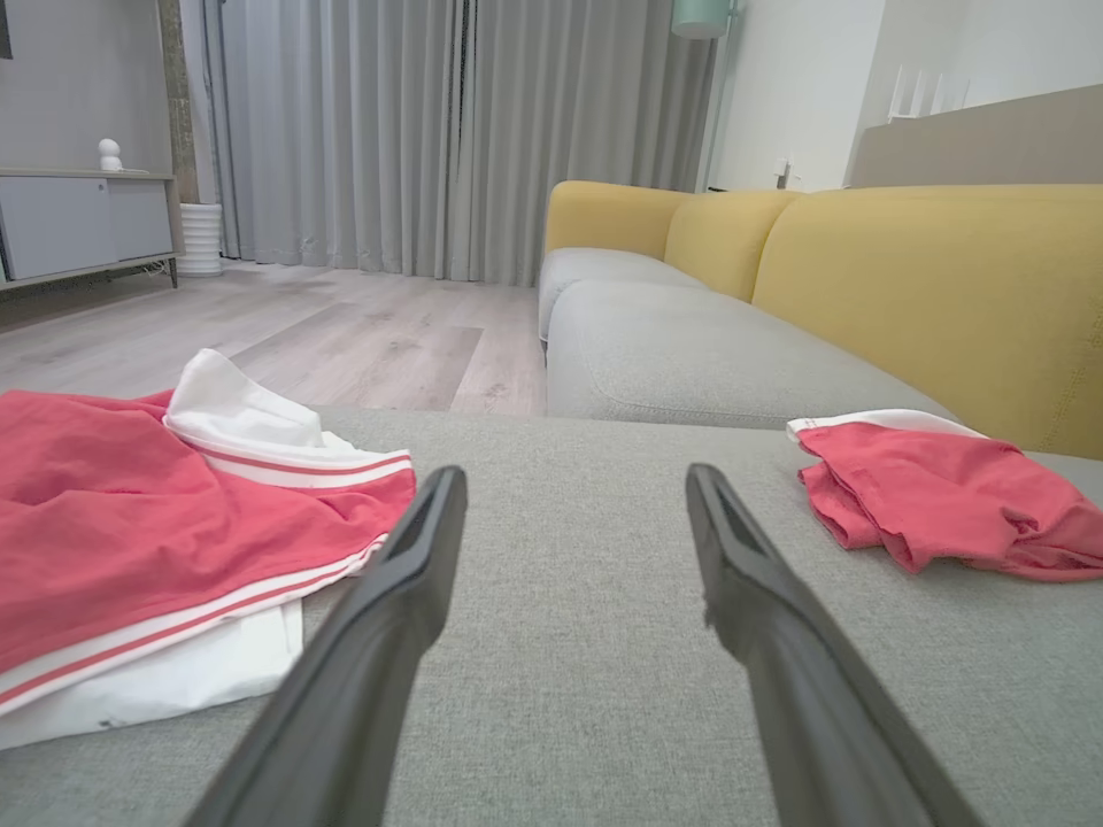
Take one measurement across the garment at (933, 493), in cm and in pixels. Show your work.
Real size: about 16.9 cm
Edge pixels: (804, 485), (1093, 503)
Size in pixels = sqrt((1093 - 804)^2 + (503 - 485)^2) = 290 px
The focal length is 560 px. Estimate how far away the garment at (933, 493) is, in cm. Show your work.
Depth = focal length * real size / size in pixels = 560 * 16.9 / 290 = 32.6 cm
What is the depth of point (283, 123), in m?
3.289
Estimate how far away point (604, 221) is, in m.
2.789
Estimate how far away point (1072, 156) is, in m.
1.025
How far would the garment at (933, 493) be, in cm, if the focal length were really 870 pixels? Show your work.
Depth = focal length * real size / size in pixels = 870 * 16.9 / 290 = 50.7 cm
